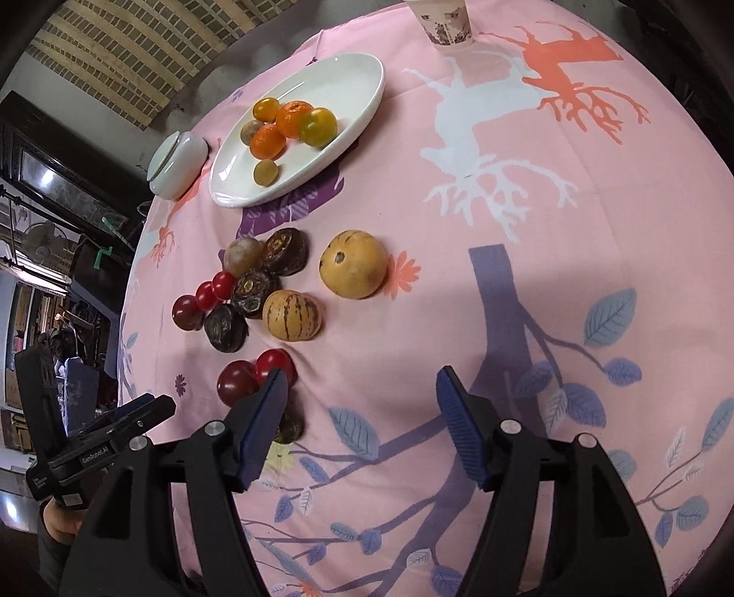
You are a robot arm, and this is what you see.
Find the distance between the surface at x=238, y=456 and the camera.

6.6 cm

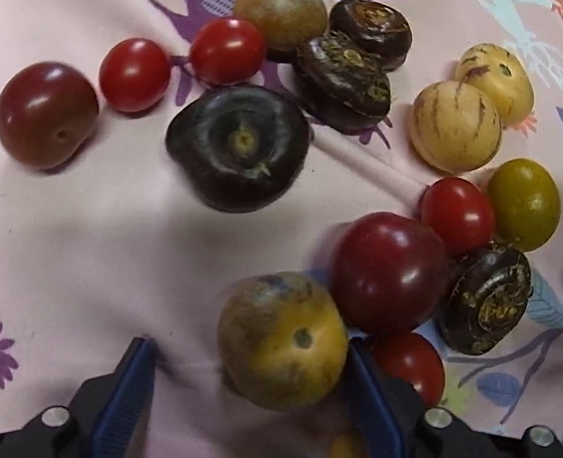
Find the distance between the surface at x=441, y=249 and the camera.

11.4 cm

